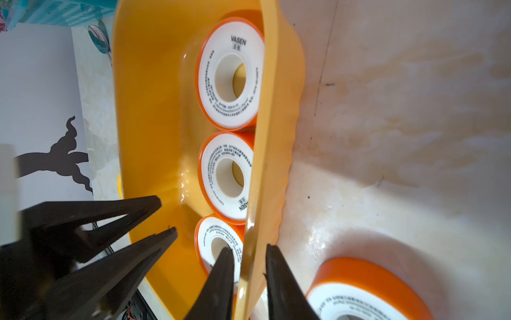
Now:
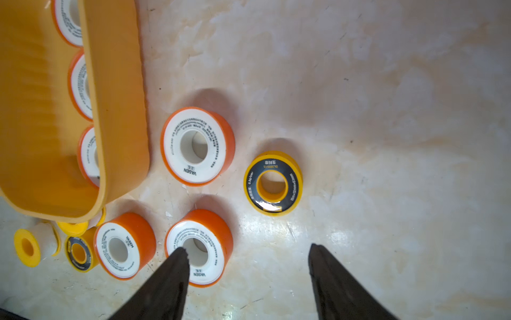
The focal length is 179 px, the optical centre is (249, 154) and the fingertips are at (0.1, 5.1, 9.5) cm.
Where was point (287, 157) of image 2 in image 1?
out of view
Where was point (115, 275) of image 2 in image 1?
out of view
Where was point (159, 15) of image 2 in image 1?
[340, 95]
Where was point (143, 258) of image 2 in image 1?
out of view
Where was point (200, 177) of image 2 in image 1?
out of view
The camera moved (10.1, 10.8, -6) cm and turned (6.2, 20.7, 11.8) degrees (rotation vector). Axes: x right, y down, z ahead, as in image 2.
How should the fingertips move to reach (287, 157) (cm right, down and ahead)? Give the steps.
In image 1: out of view, so can't triangulate
Depth ≈ 16.5 cm
Right of the camera = (x − centre x) × depth / focal length = (287 − 249) × 16.5 / 179 = 3.5 cm
Down from the camera = (y − centre y) × depth / focal length = (157 − 154) × 16.5 / 179 = 0.3 cm
From the fingertips = (right, down, depth) − fingertips = (3.5, 0.3, 16.5) − (0.1, 5.1, 9.5) = (3.4, -4.8, 7.0) cm
If I closed now, would that point be between the fingertips? no
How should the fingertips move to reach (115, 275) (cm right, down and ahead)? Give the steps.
In image 1: out of view, so can't triangulate
Depth ≈ 22.6 cm
Right of the camera ≈ -16.9 cm
Down from the camera ≈ 14.2 cm
From the fingertips = (right, down, depth) − fingertips = (-16.9, 14.2, 22.6) − (0.1, 5.1, 9.5) = (-17.0, 9.1, 13.1) cm
If I closed now, would that point be between the fingertips? no
